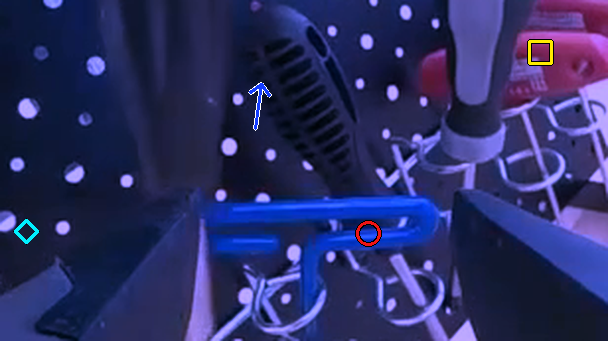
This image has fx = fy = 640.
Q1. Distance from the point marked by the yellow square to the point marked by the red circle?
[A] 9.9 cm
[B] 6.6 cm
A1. [A]

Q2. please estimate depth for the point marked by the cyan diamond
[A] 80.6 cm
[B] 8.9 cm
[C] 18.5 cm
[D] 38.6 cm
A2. [C]

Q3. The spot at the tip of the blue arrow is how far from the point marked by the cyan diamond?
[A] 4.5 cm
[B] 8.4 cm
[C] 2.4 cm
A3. [B]

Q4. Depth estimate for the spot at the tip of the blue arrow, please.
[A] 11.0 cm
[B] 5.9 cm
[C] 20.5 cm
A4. [C]

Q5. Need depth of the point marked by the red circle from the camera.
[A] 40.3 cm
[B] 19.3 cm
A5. [B]

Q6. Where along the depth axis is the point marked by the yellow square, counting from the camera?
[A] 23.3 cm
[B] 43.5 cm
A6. [A]

